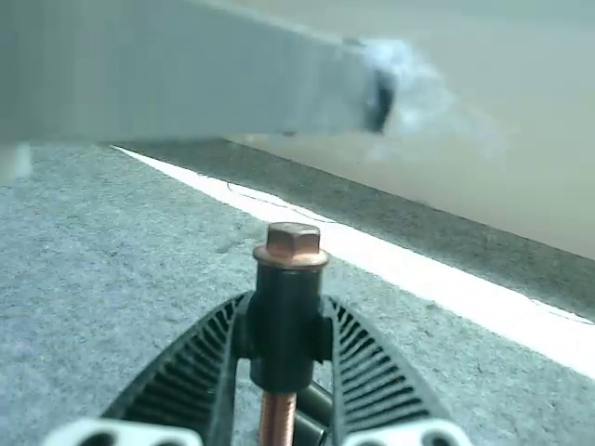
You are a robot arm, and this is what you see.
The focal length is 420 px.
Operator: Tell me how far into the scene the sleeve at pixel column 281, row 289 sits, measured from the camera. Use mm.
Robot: ~111 millimeters
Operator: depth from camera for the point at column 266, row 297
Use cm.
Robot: ~11.4 centimeters
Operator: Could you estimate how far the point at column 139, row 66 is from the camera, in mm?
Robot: ~67 millimeters
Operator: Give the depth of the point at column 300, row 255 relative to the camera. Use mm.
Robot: ~112 millimeters
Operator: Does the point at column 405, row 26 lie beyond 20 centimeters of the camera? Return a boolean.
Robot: true
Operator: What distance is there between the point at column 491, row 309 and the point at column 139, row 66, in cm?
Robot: ~33.9 centimeters
